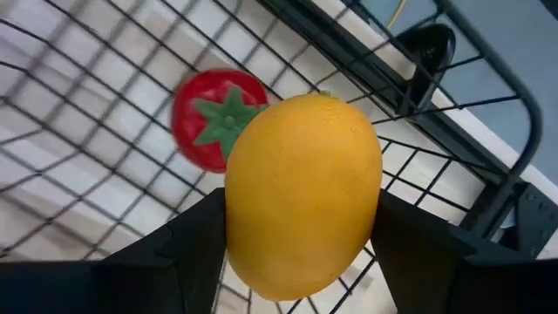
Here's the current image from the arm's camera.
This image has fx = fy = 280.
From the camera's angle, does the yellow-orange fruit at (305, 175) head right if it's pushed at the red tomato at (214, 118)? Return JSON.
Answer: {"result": "no"}
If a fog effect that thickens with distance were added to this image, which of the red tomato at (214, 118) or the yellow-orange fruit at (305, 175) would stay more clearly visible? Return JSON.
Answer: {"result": "the yellow-orange fruit"}
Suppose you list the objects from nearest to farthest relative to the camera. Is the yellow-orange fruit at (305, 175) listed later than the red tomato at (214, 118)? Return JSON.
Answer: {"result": "no"}
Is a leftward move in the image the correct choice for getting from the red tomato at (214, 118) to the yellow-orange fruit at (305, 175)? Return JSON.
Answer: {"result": "no"}
